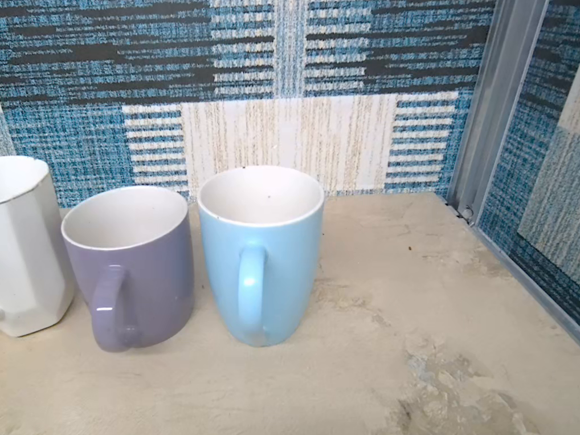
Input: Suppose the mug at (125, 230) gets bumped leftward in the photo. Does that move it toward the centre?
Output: no
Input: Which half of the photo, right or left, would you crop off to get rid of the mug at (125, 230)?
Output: left
